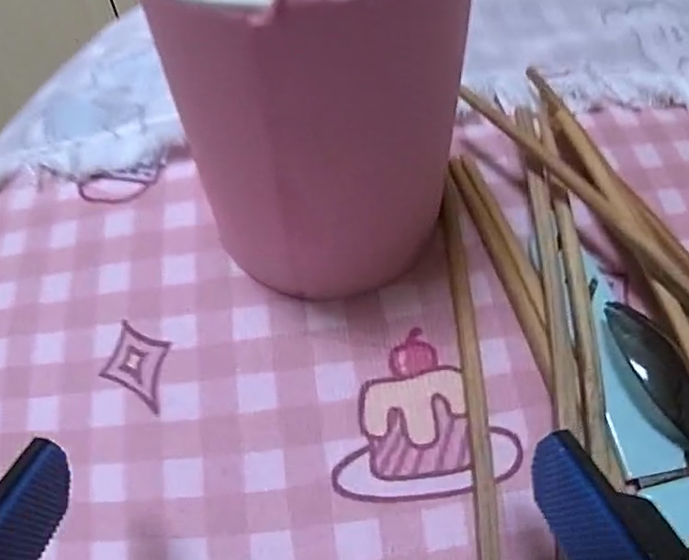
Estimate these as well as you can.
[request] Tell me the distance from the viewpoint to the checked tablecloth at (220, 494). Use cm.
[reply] Approximately 15.1 cm.
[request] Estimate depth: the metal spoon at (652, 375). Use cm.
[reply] Somewhere near 15.5 cm.
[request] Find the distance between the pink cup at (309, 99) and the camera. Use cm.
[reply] Close to 11.2 cm.
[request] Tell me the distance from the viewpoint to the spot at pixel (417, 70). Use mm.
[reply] It's roughly 116 mm from the lens.
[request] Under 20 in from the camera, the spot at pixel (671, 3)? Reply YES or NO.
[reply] YES.
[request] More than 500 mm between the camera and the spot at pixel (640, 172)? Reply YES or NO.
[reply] NO.
